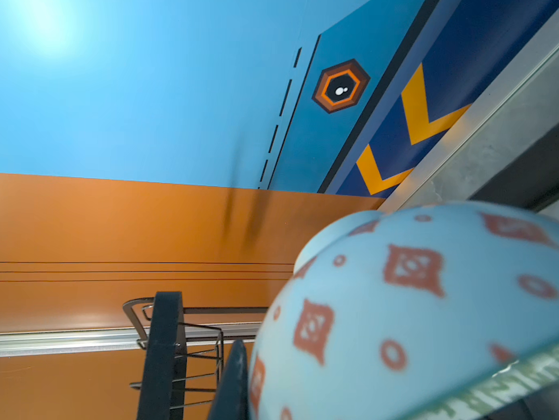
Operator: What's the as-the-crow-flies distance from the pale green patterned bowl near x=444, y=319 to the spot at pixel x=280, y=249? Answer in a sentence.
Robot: Measured point to point, the pale green patterned bowl near x=444, y=319 and the spot at pixel x=280, y=249 are 417mm apart.
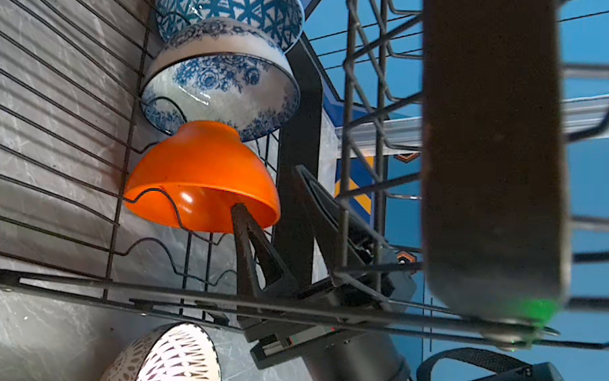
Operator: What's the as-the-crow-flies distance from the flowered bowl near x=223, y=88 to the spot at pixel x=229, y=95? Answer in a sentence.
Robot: Measured point to point, the flowered bowl near x=223, y=88 and the spot at pixel x=229, y=95 are 8mm apart.
